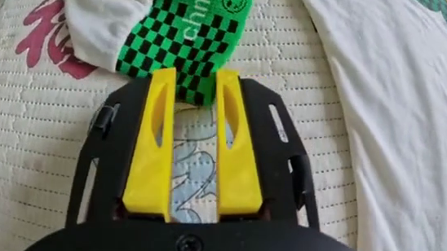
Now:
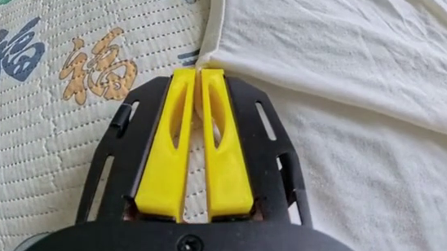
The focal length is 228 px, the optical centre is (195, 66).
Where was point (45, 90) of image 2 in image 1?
out of view
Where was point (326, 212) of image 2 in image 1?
[381, 119]
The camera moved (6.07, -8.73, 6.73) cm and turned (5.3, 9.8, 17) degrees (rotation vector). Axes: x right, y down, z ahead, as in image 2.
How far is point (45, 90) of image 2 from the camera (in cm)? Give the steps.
In image 1: out of view, so can't triangulate
Depth by eye ~ 18.7 cm
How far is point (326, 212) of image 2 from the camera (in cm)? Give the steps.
In image 1: (381, 119)
Lens distortion: too large to triangulate
Depth by eye ~ 12.9 cm
